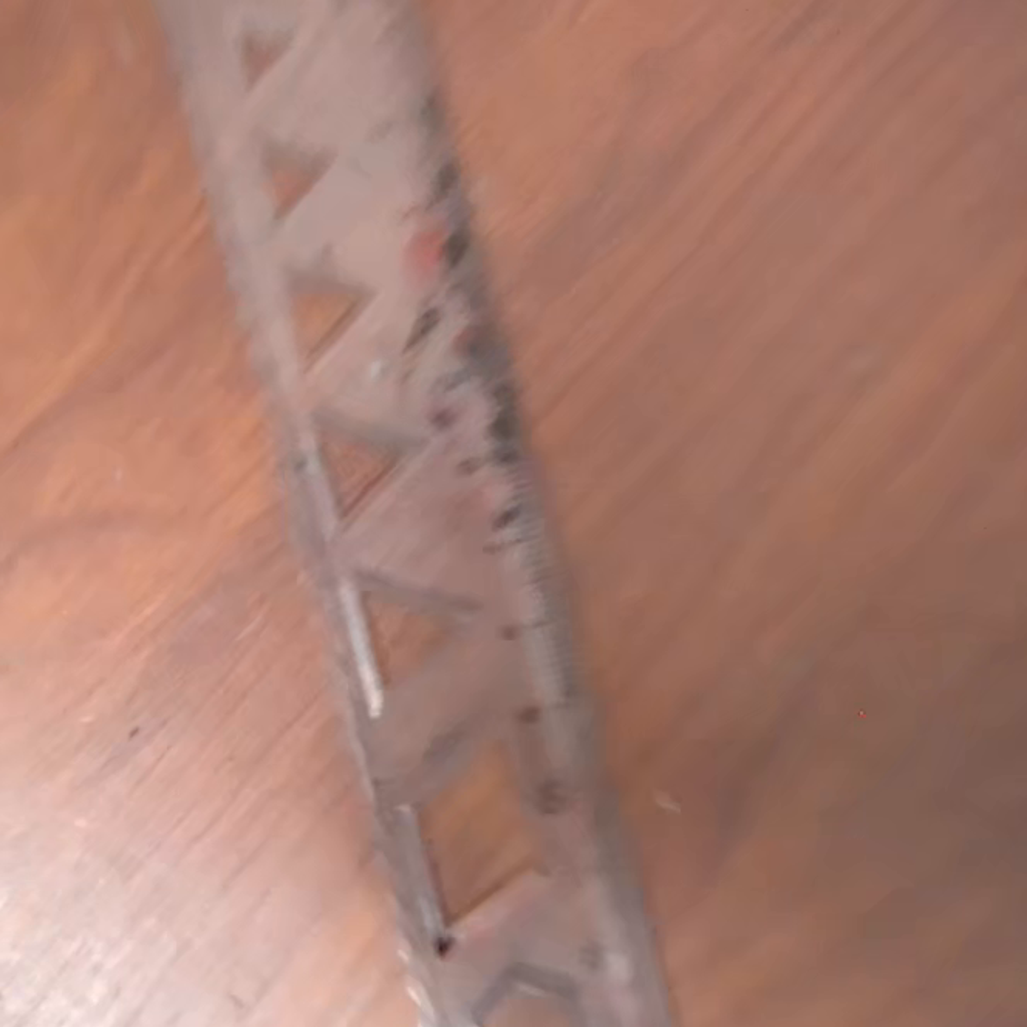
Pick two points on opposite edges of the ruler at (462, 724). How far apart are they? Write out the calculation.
Real size ≈ 3.0 cm
Opposite edges: (356, 752), (585, 693)
Size in the image = √((585 - 356)² + (752 - 693)²) = 236 px
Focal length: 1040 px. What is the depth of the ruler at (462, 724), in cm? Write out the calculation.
Depth = focal length × real size / size in the image = 1040 × 3.0 / 236 = 13.2 cm
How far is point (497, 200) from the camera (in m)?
0.13
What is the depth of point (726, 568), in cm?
13.1
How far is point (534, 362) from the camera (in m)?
0.13
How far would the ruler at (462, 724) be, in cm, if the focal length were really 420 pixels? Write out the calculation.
Depth = focal length × real size / size in the image = 420 × 3.0 / 236 = 5.3 cm
